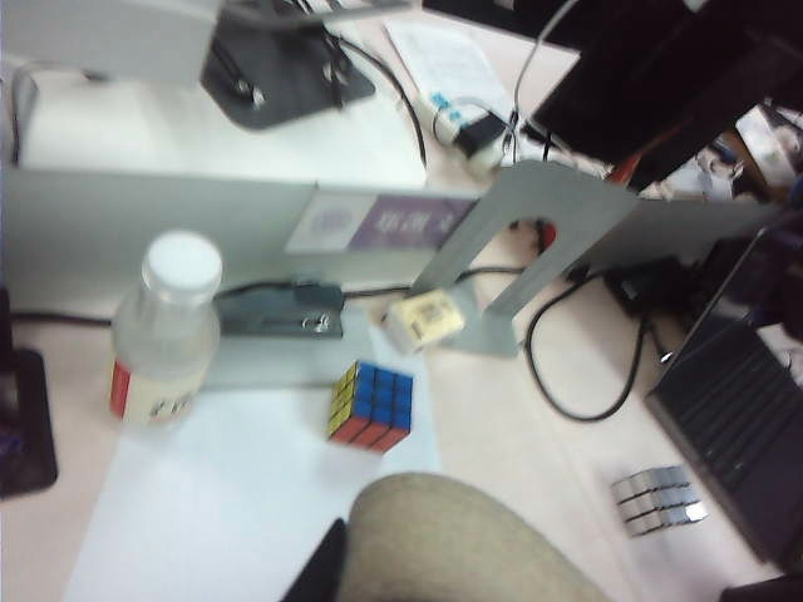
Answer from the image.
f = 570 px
Which direction of camera yaw, left or right, would bring the white paper at (216, 507) closer to the middle of the image?
left
If the white paper at (216, 507) were nudged away from the picture's centre line, which way would it travel, left or right?
left
Which way should the bottle at (166, 326) slide to reach the nearer side edge of the photo, right or left?
left
